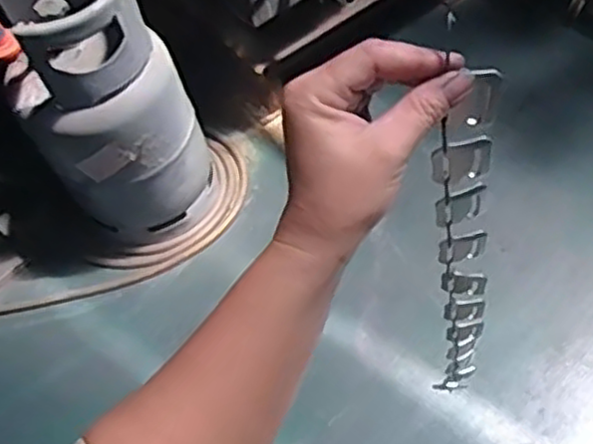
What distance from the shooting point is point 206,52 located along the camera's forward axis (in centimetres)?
160.9

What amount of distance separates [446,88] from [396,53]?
0.099ft

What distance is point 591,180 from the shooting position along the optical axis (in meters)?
1.63

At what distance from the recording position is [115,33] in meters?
1.32

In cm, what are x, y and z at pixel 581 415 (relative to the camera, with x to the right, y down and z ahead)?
(54.7, 37.3, 129.5)

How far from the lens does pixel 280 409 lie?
403mm

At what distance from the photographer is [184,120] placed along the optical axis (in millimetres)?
1484

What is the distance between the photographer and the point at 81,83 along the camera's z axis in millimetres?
1356

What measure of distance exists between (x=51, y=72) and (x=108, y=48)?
11.8 centimetres

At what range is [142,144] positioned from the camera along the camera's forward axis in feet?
4.72

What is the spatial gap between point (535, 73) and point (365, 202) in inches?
60.55

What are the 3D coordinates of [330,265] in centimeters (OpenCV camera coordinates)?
(1.9, 2.2, 36.6)

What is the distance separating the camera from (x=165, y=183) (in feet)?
5.12

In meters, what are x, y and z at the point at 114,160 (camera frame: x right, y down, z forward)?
(-0.330, -0.111, 1.453)

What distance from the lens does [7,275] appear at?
66.06 inches

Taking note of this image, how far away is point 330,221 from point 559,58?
1.73m
